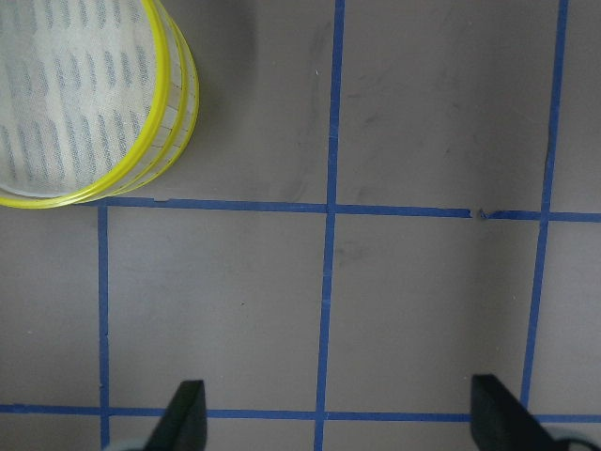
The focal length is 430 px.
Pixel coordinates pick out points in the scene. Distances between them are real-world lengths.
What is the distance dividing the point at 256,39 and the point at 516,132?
292 mm

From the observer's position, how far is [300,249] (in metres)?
0.47

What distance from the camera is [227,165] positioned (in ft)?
1.51

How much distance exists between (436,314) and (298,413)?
195 mm

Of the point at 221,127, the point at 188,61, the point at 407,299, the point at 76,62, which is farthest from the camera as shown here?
the point at 407,299

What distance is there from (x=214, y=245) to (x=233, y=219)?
3.5cm

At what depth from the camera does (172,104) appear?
1.162ft

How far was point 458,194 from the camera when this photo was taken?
1.553 ft

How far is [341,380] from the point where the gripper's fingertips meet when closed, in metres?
0.36

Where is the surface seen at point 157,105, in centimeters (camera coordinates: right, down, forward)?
(-11.1, -8.7, 32.4)

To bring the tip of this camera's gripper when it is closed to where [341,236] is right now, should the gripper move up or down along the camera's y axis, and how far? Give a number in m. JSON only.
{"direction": "up", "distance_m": 0.045}

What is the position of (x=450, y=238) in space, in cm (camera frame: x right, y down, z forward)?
(15.9, 1.7, 47.9)

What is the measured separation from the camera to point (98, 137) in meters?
0.37

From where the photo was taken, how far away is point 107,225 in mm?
465

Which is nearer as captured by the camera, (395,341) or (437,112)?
(437,112)

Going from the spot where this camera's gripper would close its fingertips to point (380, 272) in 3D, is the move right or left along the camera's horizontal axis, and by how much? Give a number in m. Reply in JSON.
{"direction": "right", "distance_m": 0.072}

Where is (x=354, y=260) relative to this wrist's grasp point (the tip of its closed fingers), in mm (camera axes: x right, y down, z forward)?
(42, -18, 319)

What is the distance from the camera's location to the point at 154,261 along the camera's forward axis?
0.47 meters

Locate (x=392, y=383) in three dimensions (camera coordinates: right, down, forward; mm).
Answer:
(98, 185, 498)

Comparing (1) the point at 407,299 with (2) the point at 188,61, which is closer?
(2) the point at 188,61

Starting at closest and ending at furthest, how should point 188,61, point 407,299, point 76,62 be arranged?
1. point 76,62
2. point 188,61
3. point 407,299

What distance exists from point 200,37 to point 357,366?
0.40m

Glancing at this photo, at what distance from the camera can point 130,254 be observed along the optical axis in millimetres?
469

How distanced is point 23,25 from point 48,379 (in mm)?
365

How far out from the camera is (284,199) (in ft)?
1.54

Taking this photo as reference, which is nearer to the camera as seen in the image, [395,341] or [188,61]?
[188,61]

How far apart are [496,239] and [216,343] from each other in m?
0.33
